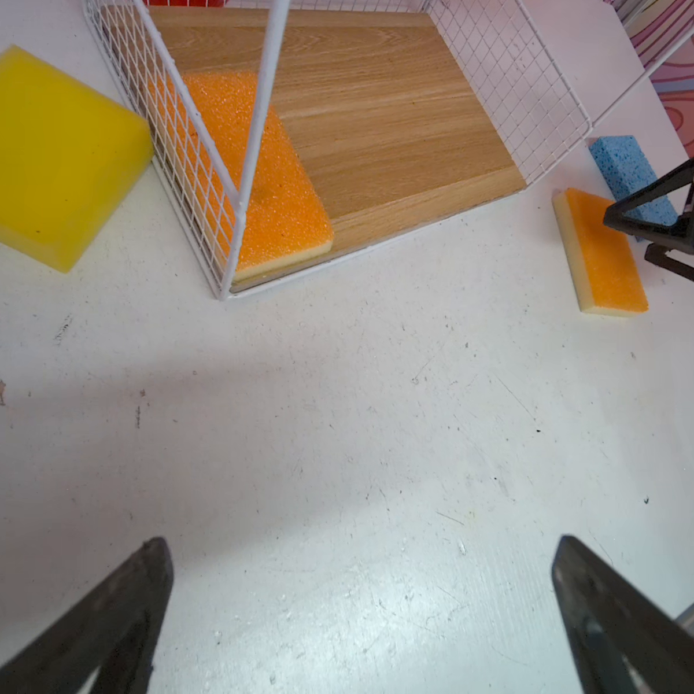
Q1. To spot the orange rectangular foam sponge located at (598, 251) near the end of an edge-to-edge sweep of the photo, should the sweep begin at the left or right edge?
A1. left

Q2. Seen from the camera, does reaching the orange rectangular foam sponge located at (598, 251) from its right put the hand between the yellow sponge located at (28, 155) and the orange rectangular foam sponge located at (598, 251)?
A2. no

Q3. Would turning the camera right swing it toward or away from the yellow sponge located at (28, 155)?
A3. away from

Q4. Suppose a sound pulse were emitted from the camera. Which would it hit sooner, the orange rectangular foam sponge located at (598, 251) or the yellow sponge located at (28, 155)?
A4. the yellow sponge

